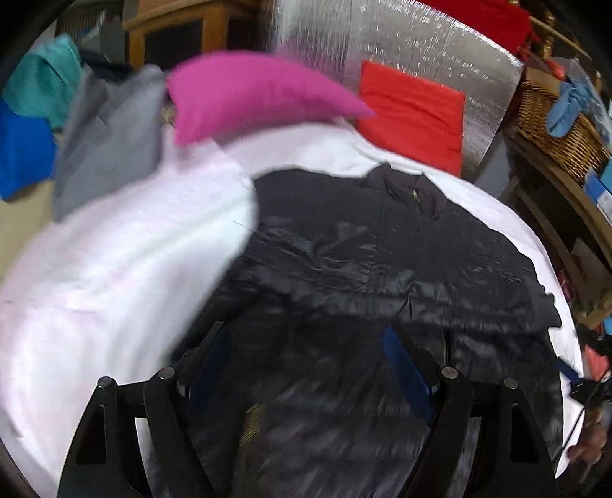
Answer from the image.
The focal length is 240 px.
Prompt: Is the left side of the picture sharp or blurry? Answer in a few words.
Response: Somewhat blurry

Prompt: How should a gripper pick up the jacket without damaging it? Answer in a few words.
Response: Pinch a fabric edge gently, avoiding the zip

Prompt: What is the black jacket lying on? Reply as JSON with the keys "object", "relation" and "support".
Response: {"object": "black jacket", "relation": "on", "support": "white bed cover"}

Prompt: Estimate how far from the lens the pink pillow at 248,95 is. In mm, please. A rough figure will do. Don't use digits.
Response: Three hundred five millimetres.

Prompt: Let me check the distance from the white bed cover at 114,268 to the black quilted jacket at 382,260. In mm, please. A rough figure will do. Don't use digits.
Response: Three hundred thirteen millimetres.

